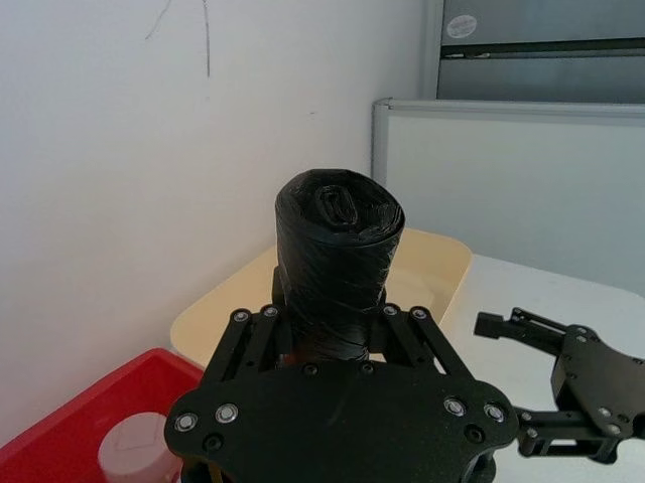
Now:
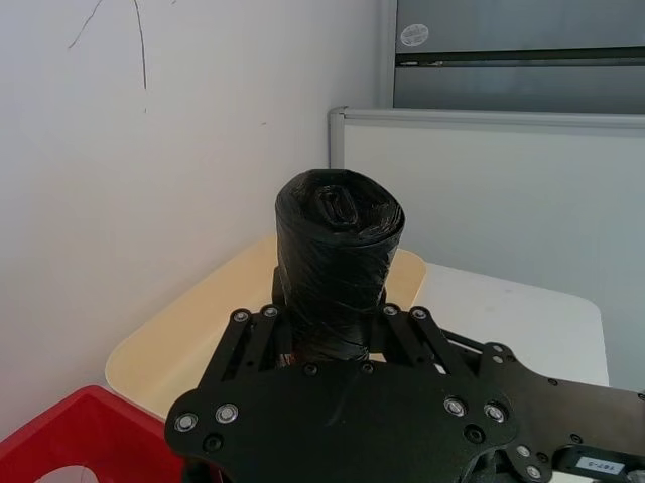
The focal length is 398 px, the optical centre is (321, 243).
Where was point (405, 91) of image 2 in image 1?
[450, 82]
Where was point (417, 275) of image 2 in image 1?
[460, 264]
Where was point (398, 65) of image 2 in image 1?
[443, 57]
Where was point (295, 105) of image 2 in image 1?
[343, 95]
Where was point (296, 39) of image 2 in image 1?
[345, 31]
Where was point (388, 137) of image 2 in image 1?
[432, 128]
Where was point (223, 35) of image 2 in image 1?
[278, 28]
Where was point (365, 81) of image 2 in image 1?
[410, 72]
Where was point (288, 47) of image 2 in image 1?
[337, 39]
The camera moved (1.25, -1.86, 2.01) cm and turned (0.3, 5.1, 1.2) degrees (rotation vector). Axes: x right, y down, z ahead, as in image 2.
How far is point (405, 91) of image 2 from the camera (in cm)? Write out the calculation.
Same point in image 1: (450, 82)
Lens distortion: small
Corrected for the turn = (450, 82) rotated by (-0.3, -5.1, -1.2) degrees = (408, 86)
Disparity in y = 86 - 91 = -5 px, too small to triangulate
Estimated depth: about 110.9 cm
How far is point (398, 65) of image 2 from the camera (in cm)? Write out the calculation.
Same point in image 1: (443, 57)
Lens distortion: small
Corrected for the turn = (443, 57) rotated by (-0.3, -5.1, -1.2) degrees = (401, 62)
Disparity in x = 401 - 398 = 3 px, too small to triangulate
Estimated depth: about 109.4 cm
